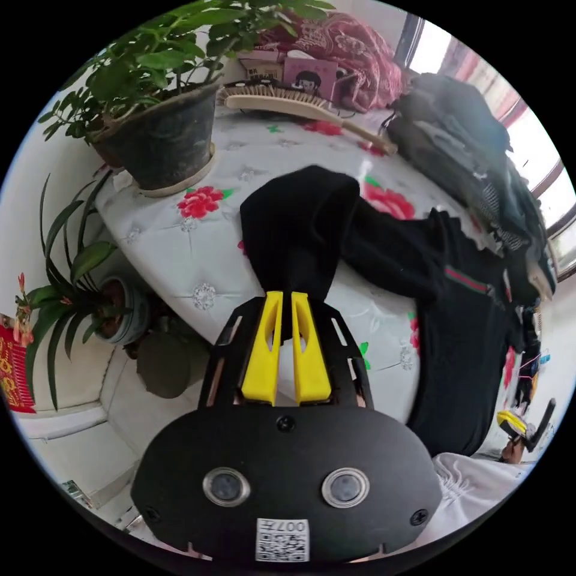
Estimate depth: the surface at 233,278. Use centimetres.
Approximately 22.0 cm.
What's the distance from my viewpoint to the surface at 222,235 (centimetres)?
Approximately 23.5 cm.
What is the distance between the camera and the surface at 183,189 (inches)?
Approximately 9.9 in.
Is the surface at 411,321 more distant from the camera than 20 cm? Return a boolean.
True
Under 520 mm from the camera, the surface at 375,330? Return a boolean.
True
